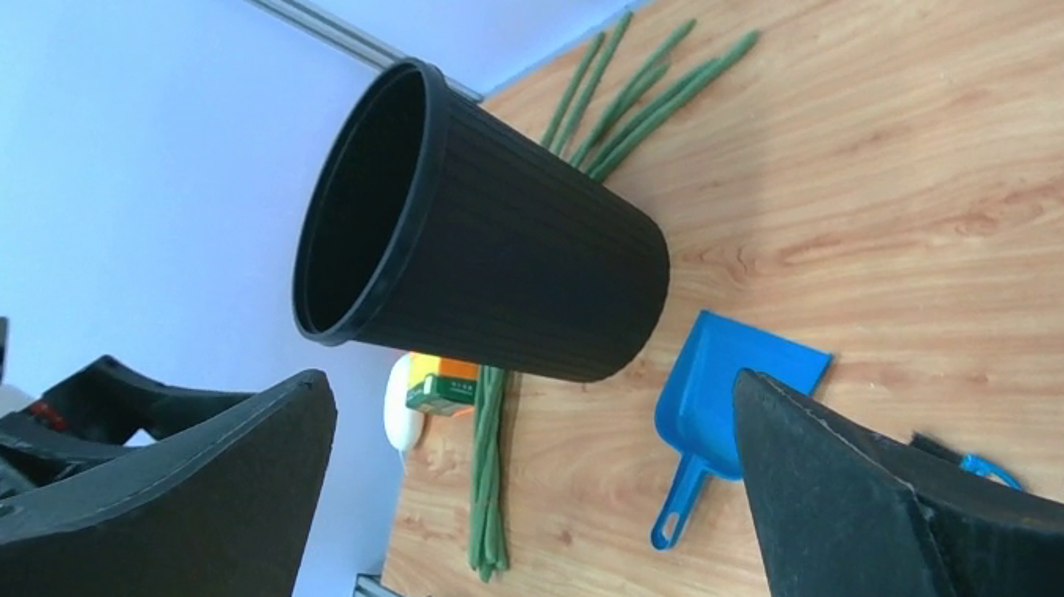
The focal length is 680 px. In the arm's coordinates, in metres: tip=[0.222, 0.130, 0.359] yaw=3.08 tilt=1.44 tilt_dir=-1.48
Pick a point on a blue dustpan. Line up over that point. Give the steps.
Blue dustpan: at (725, 348)
Spot straight below the gripper: (1055, 540)
Offset right in the picture: about -0.177 m
Offset up in the picture: about 0.168 m
Picture right, in the arm's axes = (cos(yaw), sin(yaw)) = (cos(3.08), sin(3.08)) = (-0.998, 0.062)
Picture up, in the arm's axes = (-sin(yaw), cos(yaw)) = (-0.062, -0.998)
Move = offset right * picture right + offset up * picture up = -0.177 * (-0.998, 0.062) + 0.168 * (-0.062, -0.998) = (0.166, -0.179) m
Target = tip + move = (0.222, 0.130) + (0.166, -0.179) = (0.388, -0.049) m
Length of the move = sqrt(0.166^2 + (-0.179)^2) = 0.244 m
Lined up to begin with (within 0.02 m)? 0.244 >= 0.02, so no
